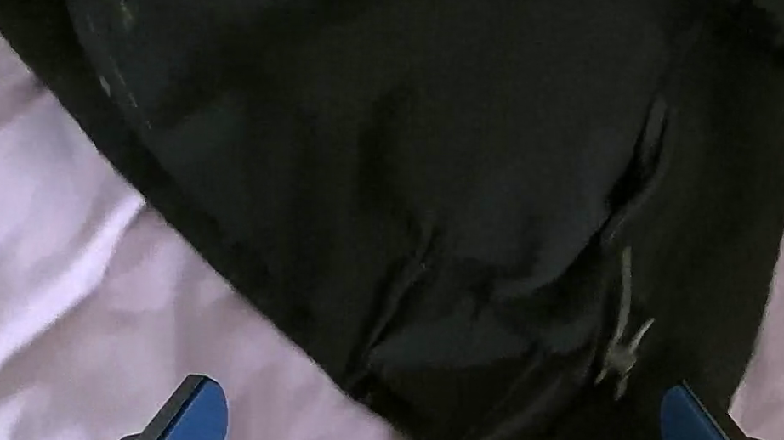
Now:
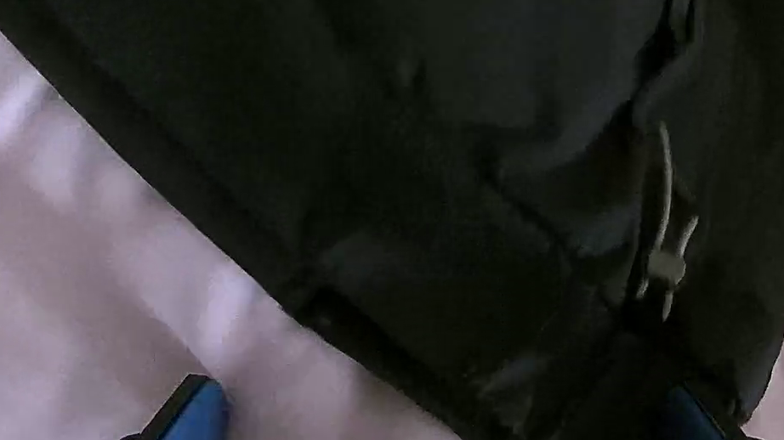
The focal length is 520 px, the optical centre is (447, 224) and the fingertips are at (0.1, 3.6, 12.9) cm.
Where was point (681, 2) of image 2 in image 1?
[652, 135]
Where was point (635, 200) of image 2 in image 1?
[598, 308]
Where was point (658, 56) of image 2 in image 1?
[627, 187]
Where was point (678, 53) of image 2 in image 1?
[645, 182]
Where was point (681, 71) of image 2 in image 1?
[647, 197]
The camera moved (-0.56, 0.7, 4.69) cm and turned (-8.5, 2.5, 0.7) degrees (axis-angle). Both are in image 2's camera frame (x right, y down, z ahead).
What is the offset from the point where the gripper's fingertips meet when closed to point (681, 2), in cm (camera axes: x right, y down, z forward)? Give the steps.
Same point in image 1: (652, 135)
Lens distortion: too large to triangulate
Estimated depth ≈ 15.5 cm
Right of the camera ≈ 8.1 cm
Down from the camera ≈ -7.7 cm
From the fingertips = (right, down, depth) − fingertips = (8.1, -7.7, 15.5) − (0.1, 3.6, 12.9) = (8.0, -11.3, 2.6) cm
Would closing now pinch that exact spot? no
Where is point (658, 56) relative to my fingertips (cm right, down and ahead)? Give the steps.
Same point in image 1: (627, 187)
Lens distortion: too large to triangulate
Estimated depth ≈ 14.7 cm
Right of the camera ≈ 6.6 cm
Down from the camera ≈ -5.2 cm
From the fingertips = (right, down, depth) − fingertips = (6.6, -5.2, 14.7) − (0.1, 3.6, 12.9) = (6.5, -8.8, 1.8) cm
Would closing now pinch that exact spot? no
